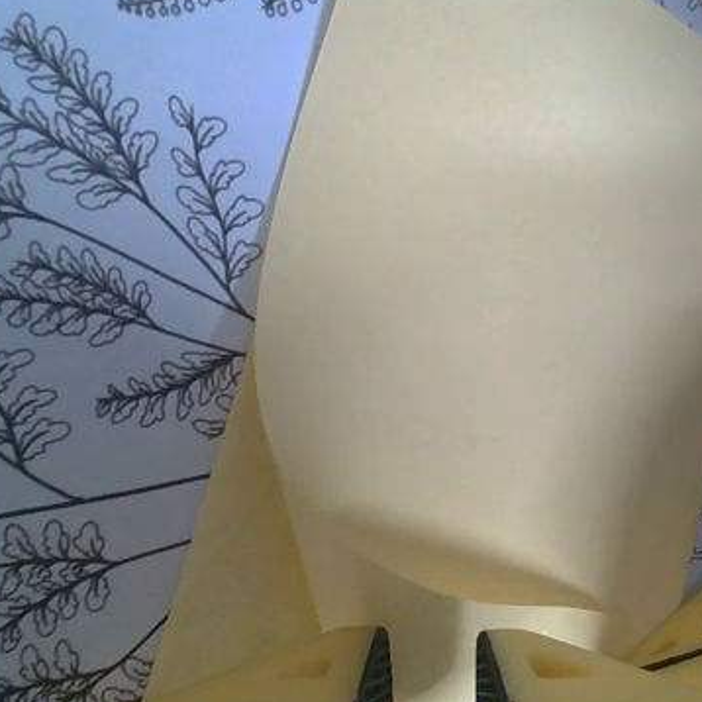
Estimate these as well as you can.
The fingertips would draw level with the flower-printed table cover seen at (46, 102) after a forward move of 2 cm.
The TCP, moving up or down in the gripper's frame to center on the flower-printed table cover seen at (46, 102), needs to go 6 cm up.
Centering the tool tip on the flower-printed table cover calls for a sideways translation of 4 cm to the left.
